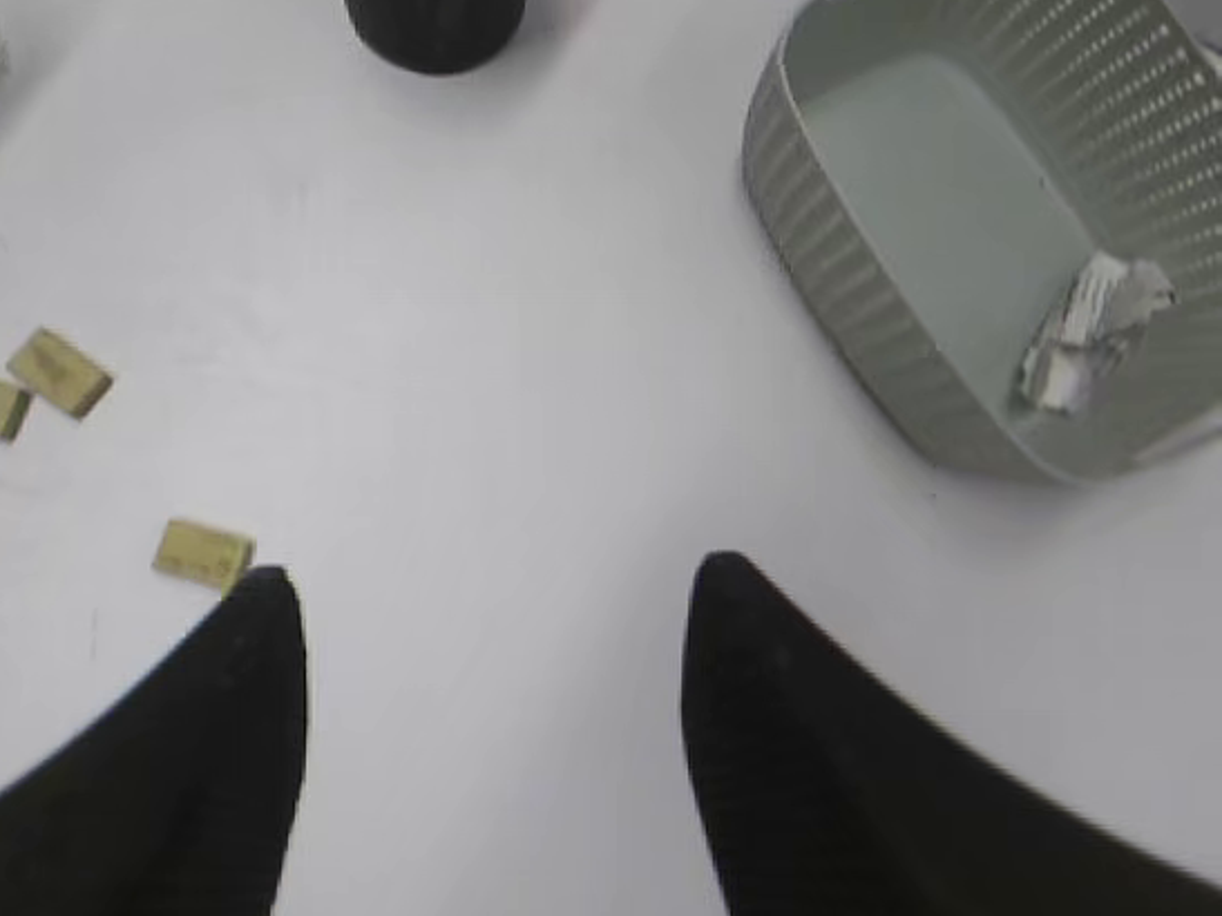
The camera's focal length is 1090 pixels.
In the real world, how long is the waste paper in millimetres?
78
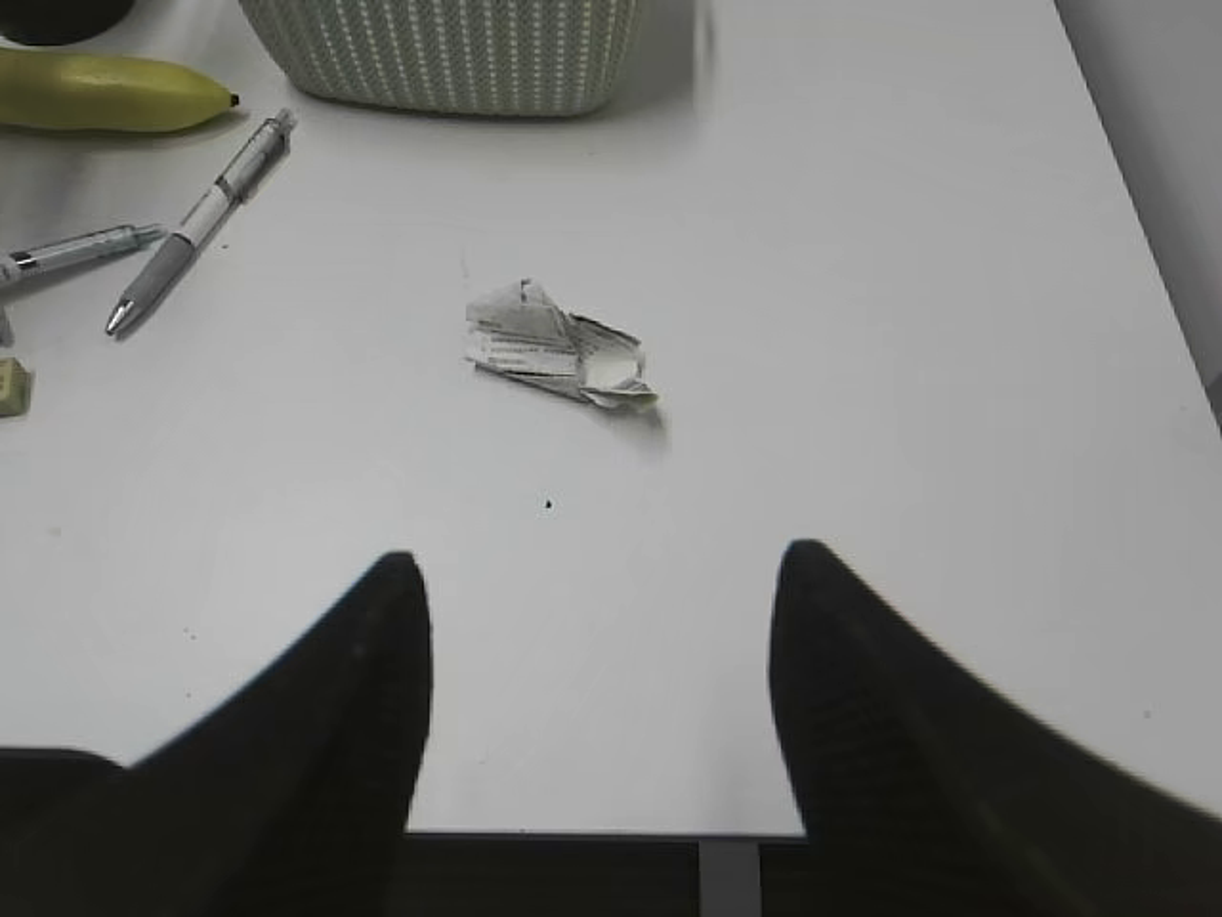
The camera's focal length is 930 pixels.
In the real world, how long is the paper in millimetres?
78
